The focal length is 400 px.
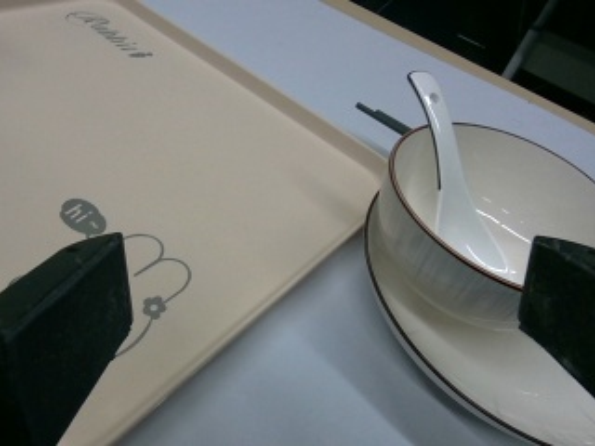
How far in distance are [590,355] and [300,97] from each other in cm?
31.1

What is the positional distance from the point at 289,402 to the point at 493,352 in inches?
4.30

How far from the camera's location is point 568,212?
218mm

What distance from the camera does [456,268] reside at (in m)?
0.161

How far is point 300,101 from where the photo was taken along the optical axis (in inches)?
13.67

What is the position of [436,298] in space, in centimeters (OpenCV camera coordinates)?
(6.2, 3.4, 18.1)

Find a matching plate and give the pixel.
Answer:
(456,372)

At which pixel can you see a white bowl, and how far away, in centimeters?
(536, 212), 23.1 centimeters

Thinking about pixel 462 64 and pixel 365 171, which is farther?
pixel 462 64

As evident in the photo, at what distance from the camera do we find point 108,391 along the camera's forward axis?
167 mm

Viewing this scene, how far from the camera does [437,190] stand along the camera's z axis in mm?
218

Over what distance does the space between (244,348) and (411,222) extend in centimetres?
9.8

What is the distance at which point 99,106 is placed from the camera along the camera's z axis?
29.0cm

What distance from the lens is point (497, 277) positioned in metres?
0.154

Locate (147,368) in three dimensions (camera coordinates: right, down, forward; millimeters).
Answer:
(-66, 64, 176)

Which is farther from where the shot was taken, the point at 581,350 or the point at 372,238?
the point at 372,238

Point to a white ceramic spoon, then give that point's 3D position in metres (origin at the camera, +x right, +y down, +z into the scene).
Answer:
[452, 177], at (0.083, -0.024, 0.218)

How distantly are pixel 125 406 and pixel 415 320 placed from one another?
0.141m

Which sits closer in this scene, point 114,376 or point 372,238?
point 114,376

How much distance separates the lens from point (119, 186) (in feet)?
0.800
